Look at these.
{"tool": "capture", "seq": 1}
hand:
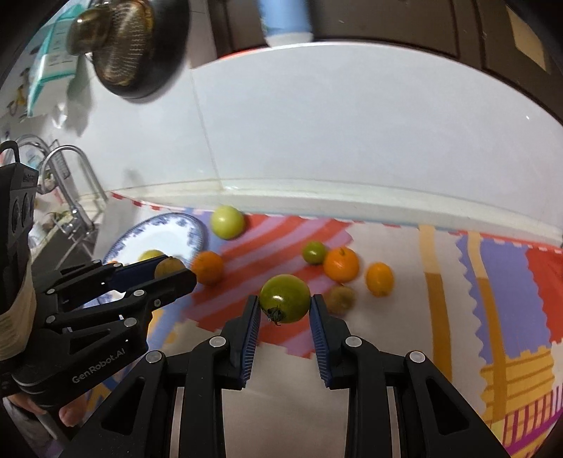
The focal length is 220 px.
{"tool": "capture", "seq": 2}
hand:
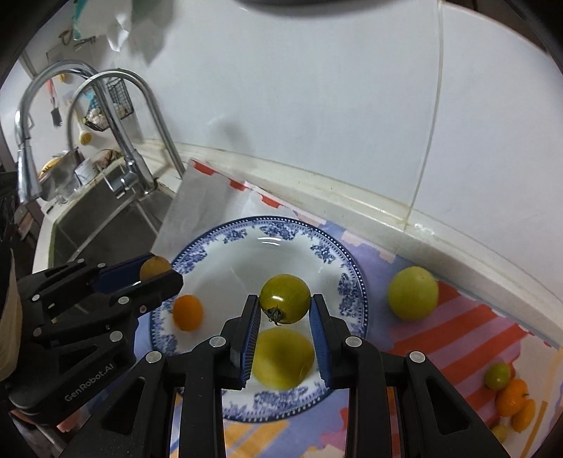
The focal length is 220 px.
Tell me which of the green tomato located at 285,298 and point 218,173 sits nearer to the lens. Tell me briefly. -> The closer one is the green tomato located at 285,298.
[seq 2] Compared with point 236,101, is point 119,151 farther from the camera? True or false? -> true
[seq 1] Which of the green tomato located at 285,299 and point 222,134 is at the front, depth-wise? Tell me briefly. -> Pretty sure it's the green tomato located at 285,299.
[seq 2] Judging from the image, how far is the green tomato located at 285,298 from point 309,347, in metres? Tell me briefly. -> That's roughly 0.056 metres.
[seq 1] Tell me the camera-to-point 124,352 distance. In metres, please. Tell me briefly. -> I'd say 0.069 metres.
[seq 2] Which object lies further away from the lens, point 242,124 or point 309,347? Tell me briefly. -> Point 242,124 is farther.
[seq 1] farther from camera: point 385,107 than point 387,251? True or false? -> false
